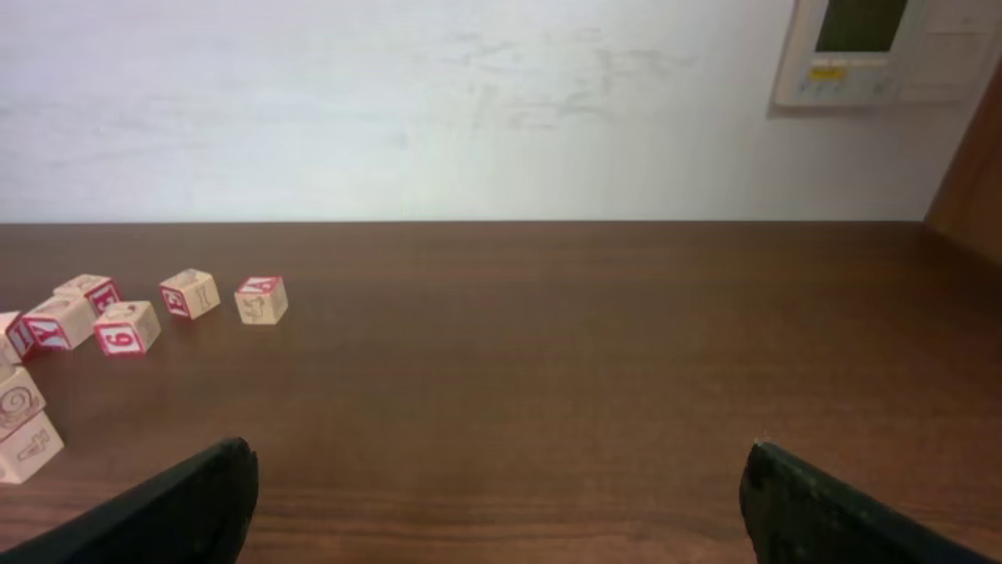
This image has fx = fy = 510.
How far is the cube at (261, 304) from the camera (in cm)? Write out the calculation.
Real size ≈ 4.0 cm
Endpoints: (261, 276), (261, 323)
Size in the image = 323 - 276 = 47 px
Depth = focal length · real size / size in the image = 510 · 4.0 / 47 = 43.4 cm
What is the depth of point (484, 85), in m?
0.551
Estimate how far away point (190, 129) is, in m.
0.569
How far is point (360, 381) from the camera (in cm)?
37.2
